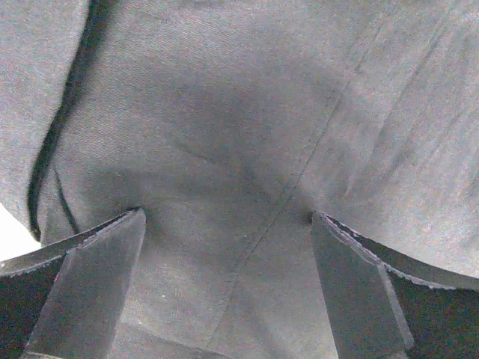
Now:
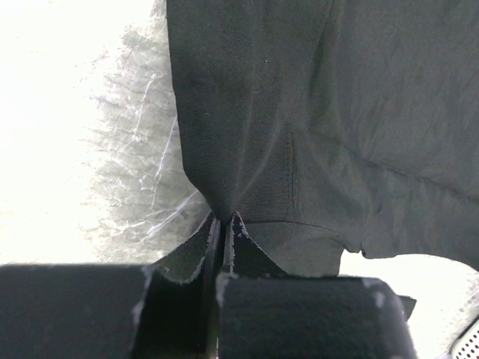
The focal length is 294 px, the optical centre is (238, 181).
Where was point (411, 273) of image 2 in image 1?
out of view
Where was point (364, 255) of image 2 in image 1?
out of view
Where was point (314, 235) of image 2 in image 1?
out of view
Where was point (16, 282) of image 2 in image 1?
on the gripper
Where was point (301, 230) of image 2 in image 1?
out of view
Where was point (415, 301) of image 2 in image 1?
out of view
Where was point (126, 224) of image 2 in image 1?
out of view
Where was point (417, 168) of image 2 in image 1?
out of view
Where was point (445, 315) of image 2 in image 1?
out of view
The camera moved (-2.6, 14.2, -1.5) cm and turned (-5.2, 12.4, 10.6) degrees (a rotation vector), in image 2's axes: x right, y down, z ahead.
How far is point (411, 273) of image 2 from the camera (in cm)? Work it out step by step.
Match in image 1: out of view, so can't triangulate
Estimated depth ≈ 39.5 cm
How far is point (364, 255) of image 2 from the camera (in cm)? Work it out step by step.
Match in image 1: out of view, so can't triangulate
Estimated depth ≈ 33.0 cm
